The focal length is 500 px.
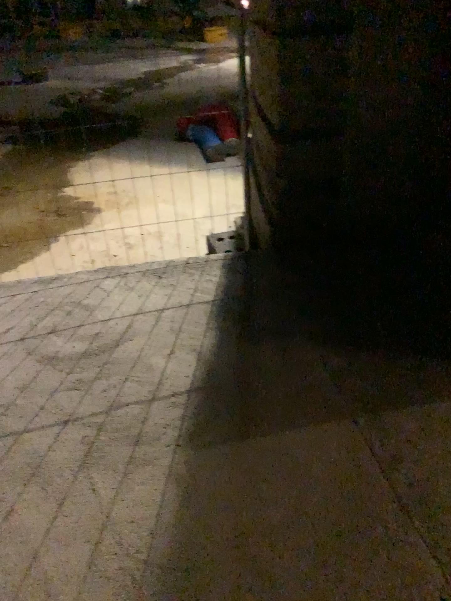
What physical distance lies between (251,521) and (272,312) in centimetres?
109

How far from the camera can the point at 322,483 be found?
1.52 meters

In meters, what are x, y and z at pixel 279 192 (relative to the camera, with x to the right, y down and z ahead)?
(0.33, -0.60, 2.96)

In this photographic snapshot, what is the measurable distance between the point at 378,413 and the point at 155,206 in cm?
312

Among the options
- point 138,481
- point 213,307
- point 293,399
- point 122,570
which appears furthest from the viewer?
point 213,307

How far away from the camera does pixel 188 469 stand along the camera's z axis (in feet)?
5.32

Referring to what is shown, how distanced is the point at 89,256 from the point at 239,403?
7.36 feet

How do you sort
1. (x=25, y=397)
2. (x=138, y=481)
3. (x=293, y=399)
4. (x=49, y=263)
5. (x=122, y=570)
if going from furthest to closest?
(x=49, y=263), (x=25, y=397), (x=293, y=399), (x=138, y=481), (x=122, y=570)

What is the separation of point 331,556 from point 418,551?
228 millimetres

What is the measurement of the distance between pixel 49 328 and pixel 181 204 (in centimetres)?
229

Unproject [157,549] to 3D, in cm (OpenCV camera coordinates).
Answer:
(-19, 72, 140)

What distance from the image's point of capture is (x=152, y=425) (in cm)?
181

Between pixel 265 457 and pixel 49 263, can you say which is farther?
pixel 49 263

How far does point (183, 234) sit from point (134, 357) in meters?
1.88

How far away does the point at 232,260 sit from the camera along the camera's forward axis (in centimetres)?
283

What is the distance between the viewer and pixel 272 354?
2.08 metres

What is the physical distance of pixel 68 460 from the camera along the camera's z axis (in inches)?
66.9

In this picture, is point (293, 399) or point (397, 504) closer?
point (397, 504)

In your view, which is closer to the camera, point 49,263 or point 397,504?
point 397,504

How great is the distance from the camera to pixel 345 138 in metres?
2.72

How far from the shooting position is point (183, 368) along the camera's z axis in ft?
6.74

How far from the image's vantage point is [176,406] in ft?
6.16

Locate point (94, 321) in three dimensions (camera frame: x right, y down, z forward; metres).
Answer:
(-0.63, 0.13, 2.41)
